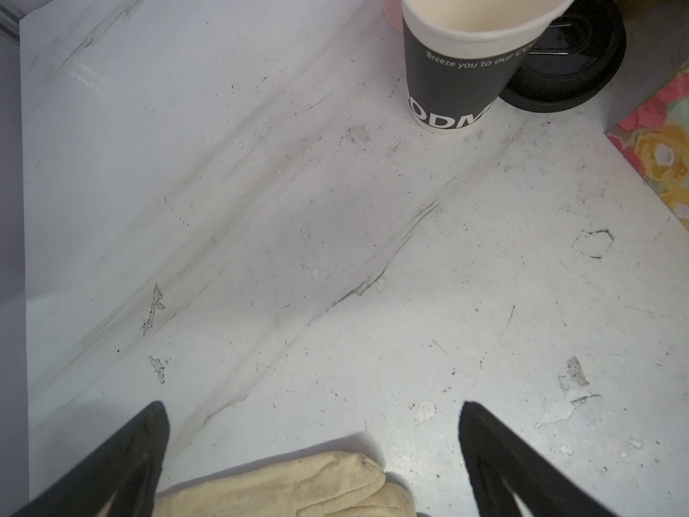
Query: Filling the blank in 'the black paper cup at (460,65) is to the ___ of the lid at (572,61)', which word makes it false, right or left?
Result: right
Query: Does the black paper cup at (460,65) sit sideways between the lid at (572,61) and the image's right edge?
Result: no
